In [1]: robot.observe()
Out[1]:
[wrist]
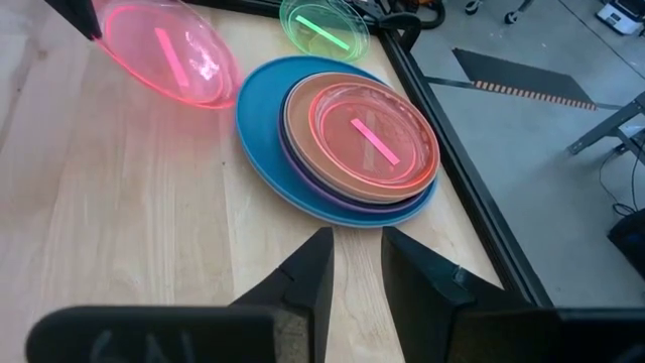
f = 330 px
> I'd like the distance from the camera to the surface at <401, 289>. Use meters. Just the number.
0.08
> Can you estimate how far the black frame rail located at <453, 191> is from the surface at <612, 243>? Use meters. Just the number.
2.12
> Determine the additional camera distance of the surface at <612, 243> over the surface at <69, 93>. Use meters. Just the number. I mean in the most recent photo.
1.55
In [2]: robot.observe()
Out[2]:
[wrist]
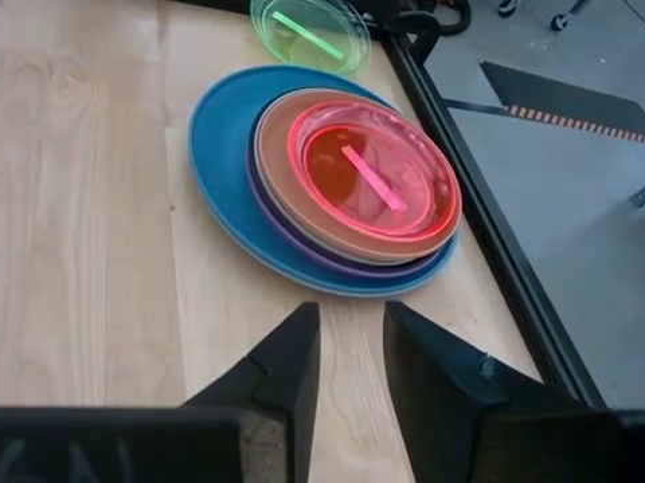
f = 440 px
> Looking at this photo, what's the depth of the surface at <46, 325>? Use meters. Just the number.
0.26
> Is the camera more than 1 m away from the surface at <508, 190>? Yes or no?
yes
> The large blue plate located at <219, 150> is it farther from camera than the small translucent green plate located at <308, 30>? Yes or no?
no
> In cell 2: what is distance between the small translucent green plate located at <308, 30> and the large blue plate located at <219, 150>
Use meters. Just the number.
0.27
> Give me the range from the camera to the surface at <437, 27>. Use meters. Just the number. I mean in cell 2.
0.62
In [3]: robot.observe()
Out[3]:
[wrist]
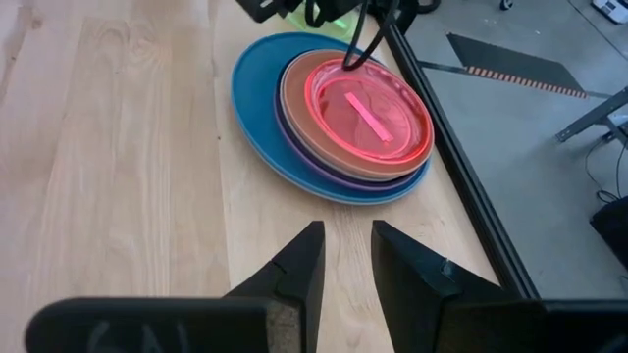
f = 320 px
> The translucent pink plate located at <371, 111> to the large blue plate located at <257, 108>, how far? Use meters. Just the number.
0.14
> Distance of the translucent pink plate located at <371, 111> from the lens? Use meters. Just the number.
0.38
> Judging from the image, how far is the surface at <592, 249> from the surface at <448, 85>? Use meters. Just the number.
1.31
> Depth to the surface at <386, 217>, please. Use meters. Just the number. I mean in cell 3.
0.36
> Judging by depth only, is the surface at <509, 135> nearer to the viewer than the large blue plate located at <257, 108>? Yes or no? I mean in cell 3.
no
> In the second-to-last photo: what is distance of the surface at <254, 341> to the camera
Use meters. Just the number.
0.31
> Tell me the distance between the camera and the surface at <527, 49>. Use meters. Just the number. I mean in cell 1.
3.22
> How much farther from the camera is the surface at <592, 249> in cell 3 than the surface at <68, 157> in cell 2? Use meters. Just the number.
1.45
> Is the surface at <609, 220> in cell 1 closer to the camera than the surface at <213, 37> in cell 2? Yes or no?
no
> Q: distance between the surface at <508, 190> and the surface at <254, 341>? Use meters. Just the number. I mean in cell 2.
2.02
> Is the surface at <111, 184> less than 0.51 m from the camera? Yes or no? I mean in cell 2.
yes
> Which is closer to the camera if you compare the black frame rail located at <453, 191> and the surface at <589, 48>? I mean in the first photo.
black frame rail located at <453, 191>
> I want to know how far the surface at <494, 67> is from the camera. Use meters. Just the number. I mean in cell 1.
2.75
